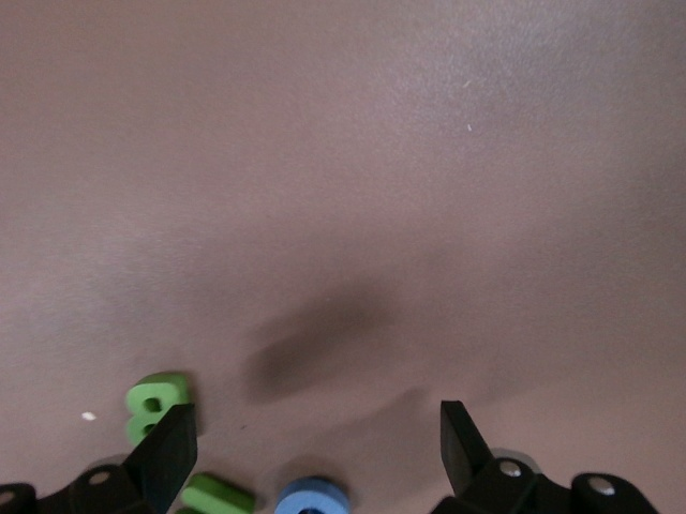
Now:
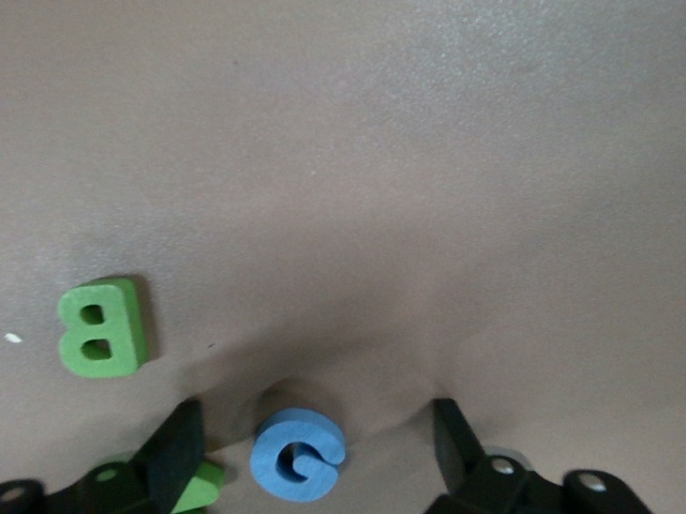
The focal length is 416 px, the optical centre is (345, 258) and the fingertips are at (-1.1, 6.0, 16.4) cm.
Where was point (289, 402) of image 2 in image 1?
[307, 471]
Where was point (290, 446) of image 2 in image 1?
[304, 510]
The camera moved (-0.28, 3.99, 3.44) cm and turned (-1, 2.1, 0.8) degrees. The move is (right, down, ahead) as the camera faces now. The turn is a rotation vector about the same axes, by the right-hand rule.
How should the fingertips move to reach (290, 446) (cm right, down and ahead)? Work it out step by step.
Match in image 1: (304, 510)
Lens distortion: small
Without the rotation = (304, 510) rotated by (1, -2.1, -0.8) degrees = (293, 502)
Parallax in y = 502 - 446 = 56 px
Pixels from centre = 502 - 258 = 244 px
Depth = (focal length · move down - pixels from centre · move ahead) / parallax = (416 · 3.99 - 244 · 3.44) / 56 = (1659.84 - 839.36) / 56 = 820.48 / 56 = 14.7 cm
Right of the camera = (x - centre x) · depth / focal length = (290 - 345) · 14.7 / 416 = -1.9 cm
Down from the camera = (y - centre y) · depth / focal length = (446 - 258) · 14.7 / 416 = 6.6 cm
Offset = (right, down, depth) - fingertips = (-1.9, 6.6, 14.7) - (-1.1, 6.0, 16.4) = (-0.8, 0.6, -1.7) cm
Between the fingers? yes
